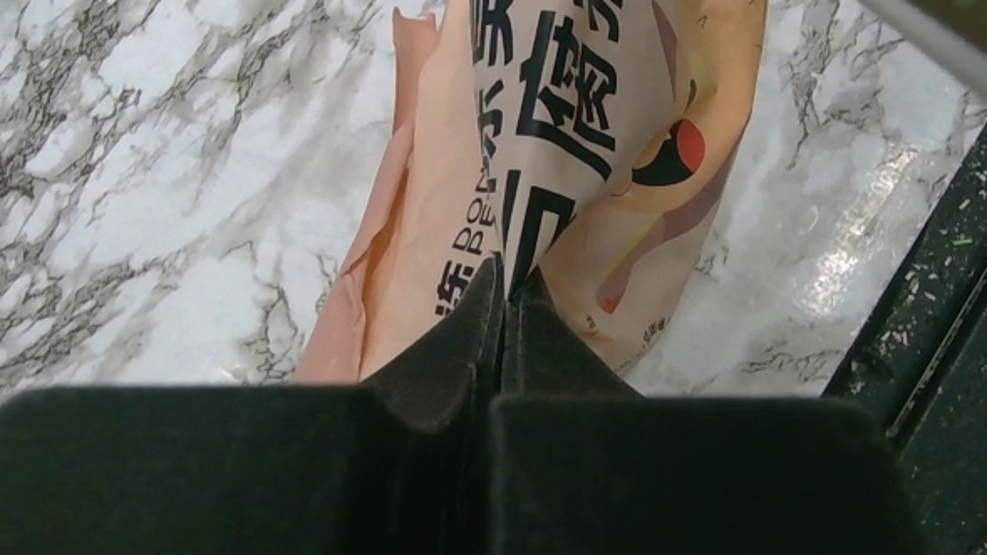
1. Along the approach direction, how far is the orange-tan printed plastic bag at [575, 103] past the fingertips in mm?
15
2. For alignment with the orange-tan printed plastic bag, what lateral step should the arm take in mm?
right: 13
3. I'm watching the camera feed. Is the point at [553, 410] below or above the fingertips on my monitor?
below
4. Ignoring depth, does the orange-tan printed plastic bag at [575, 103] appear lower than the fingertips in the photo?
no
